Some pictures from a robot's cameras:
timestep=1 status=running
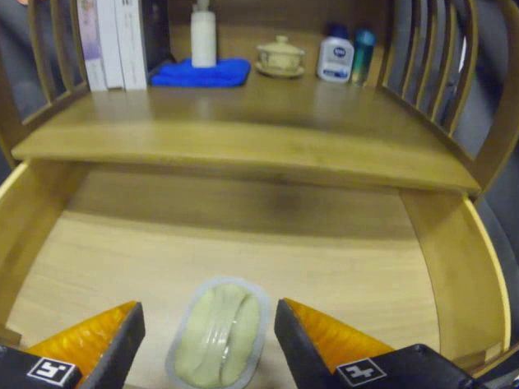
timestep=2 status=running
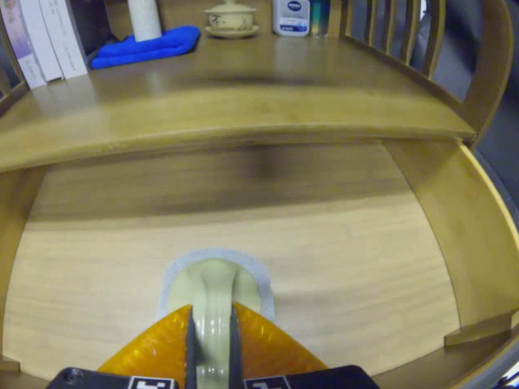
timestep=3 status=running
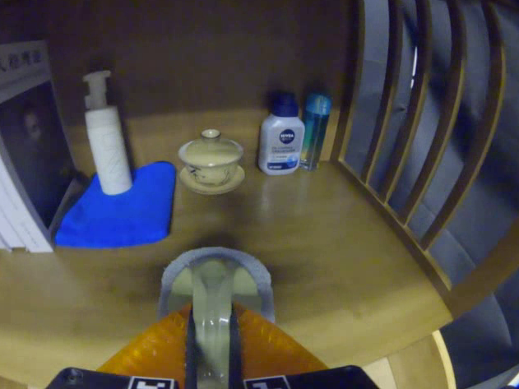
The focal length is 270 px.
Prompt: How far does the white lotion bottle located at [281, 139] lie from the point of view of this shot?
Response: Depth: 14.0 inches.

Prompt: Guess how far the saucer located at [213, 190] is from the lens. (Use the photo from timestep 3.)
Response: Maybe 12.8 inches.

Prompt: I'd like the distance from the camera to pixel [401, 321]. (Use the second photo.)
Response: Close to 7.5 inches.

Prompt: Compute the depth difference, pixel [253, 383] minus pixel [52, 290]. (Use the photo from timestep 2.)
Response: That's about -4.5 inches.

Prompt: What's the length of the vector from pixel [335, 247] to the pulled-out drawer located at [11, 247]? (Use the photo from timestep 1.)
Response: 14.3 inches

